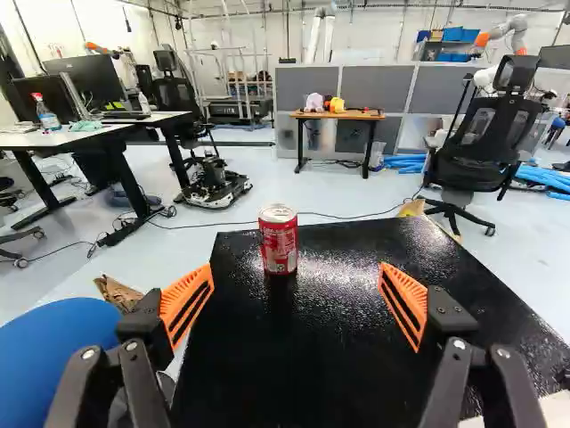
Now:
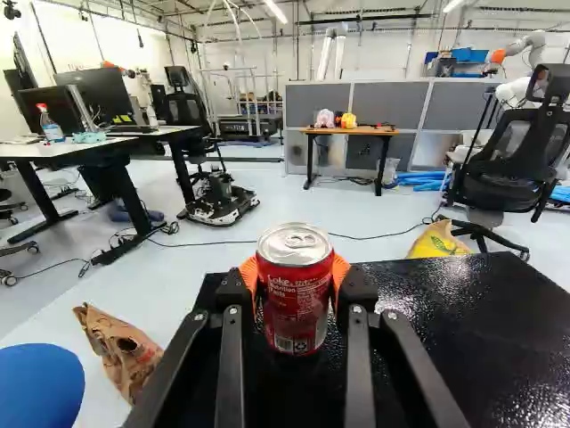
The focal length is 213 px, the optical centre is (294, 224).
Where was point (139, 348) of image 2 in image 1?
hidden
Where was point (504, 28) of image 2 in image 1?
[496, 6]
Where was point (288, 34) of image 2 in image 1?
[277, 9]
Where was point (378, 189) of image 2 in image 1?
[365, 172]
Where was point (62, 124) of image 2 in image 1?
[58, 112]
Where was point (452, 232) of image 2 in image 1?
[427, 210]
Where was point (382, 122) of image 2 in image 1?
[369, 106]
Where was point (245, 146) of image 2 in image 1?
[236, 130]
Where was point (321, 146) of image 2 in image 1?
[311, 130]
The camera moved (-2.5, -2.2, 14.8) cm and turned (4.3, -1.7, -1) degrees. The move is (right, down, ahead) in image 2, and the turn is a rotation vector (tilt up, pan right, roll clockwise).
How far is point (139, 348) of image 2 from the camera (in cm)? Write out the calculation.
In image 1: hidden, so can't triangulate
Depth ~ 69.0 cm
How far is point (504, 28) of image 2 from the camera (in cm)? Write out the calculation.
In image 1: (496, 6)
Lens distortion: too large to triangulate
Depth ~ 522.3 cm
